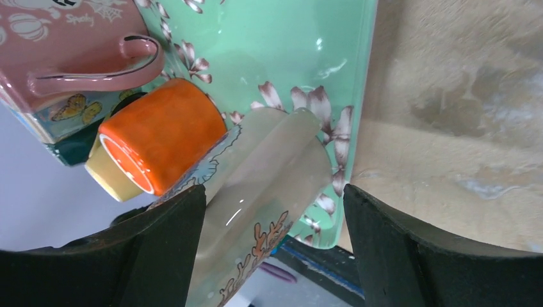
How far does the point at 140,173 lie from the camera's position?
23.3cm

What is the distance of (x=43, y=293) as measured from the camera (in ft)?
0.159

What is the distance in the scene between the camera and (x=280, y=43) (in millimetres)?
173

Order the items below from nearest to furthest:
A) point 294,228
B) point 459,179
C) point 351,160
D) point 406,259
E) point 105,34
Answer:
point 406,259
point 459,179
point 351,160
point 105,34
point 294,228

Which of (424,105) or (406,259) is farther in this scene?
(424,105)

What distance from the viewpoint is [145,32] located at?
249mm

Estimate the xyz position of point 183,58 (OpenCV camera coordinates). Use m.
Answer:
(-0.083, -0.088, 0.245)

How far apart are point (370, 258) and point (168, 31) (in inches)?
9.10

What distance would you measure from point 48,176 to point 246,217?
54.2cm

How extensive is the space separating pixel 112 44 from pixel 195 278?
20.3 centimetres

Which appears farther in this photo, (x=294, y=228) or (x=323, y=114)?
(x=294, y=228)

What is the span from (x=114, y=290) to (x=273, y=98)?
16.5 cm

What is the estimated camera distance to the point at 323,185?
8.49 inches

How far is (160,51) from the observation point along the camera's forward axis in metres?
0.234

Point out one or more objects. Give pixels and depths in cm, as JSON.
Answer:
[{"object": "pale mug", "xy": [269, 173], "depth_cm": 17.0}, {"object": "orange mug", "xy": [160, 134], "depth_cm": 23.0}]

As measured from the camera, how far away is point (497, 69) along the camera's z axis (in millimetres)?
117

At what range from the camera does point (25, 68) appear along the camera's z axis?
19.3cm

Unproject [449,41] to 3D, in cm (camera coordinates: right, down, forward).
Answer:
(7.6, -5.1, 12.1)
